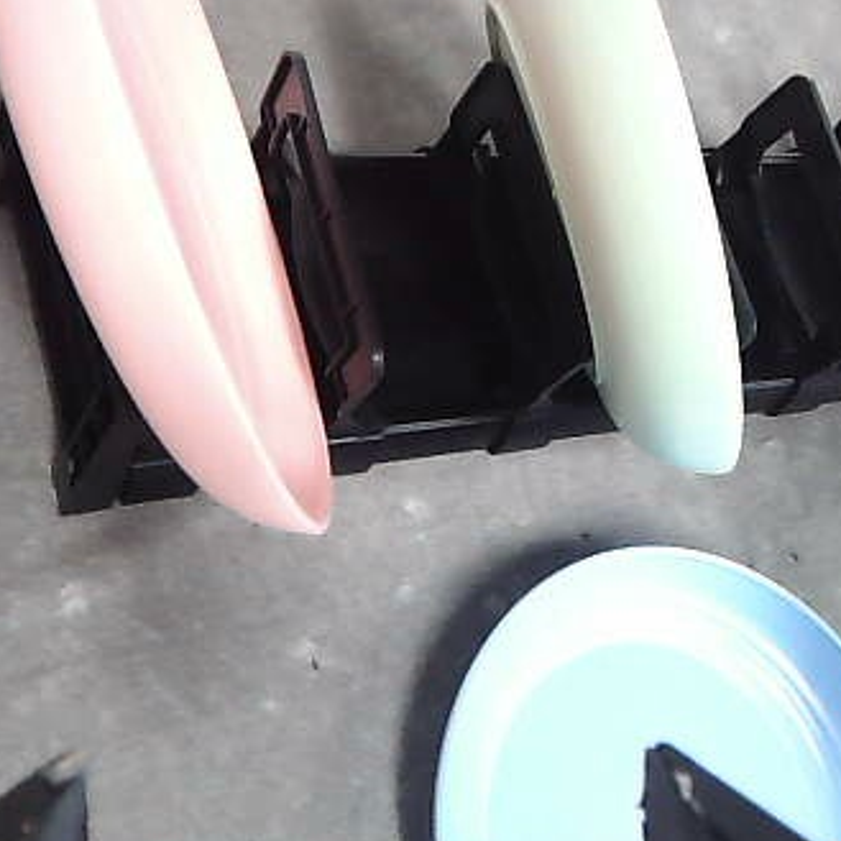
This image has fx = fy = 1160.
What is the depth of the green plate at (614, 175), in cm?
30.7
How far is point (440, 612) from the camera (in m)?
0.397
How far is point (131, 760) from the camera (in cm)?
33.9
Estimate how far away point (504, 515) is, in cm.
42.1
